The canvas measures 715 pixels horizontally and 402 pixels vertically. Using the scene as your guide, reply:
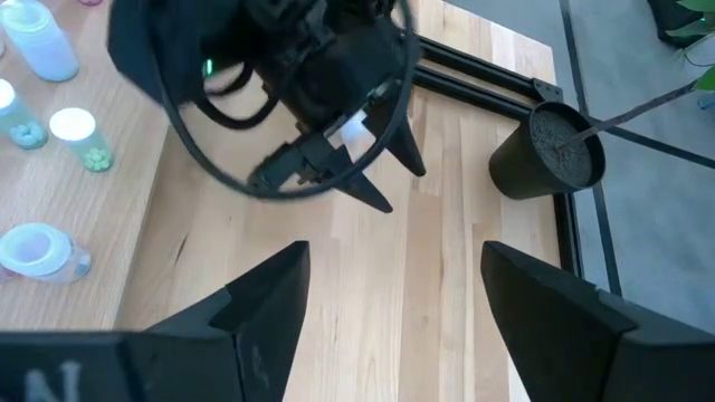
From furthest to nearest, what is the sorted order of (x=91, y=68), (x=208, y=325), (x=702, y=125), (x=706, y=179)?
1. (x=702, y=125)
2. (x=706, y=179)
3. (x=91, y=68)
4. (x=208, y=325)

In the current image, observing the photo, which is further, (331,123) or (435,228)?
(435,228)

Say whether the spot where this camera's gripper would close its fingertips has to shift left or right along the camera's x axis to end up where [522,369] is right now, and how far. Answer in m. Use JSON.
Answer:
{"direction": "right", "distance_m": 0.027}

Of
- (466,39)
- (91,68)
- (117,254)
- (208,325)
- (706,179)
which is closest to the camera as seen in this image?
(208,325)

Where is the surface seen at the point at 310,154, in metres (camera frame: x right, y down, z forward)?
(-0.036, -0.032, 0.251)

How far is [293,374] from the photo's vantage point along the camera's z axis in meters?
0.34

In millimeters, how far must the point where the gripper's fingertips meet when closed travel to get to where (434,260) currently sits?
348

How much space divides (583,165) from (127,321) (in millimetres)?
543

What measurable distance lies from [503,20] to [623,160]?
1.12 m

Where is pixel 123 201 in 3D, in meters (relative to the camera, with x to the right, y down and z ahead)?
(-0.204, 0.001, 0.303)

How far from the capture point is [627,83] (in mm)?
2451

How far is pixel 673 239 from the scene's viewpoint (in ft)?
6.62

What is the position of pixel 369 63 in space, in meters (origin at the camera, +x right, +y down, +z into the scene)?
(0.005, -0.088, 0.229)

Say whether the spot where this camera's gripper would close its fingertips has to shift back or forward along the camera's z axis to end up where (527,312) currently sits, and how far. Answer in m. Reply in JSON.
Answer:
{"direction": "back", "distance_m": 0.029}

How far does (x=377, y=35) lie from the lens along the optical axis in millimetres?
224

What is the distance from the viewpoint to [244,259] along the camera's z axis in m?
0.36

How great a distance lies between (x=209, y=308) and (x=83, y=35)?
40.9cm

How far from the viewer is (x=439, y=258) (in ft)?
1.47

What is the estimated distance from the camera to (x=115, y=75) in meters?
0.34

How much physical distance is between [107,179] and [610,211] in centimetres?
225.7

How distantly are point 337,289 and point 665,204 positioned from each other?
2.52 metres

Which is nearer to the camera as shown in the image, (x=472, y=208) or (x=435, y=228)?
(x=435, y=228)

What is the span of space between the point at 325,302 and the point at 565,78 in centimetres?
241.4

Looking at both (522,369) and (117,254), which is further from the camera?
(117,254)

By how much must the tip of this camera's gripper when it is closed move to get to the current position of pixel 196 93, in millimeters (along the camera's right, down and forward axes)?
(-111, -84, 107)

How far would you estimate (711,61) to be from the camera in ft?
9.12

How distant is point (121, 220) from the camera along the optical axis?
0.978 ft
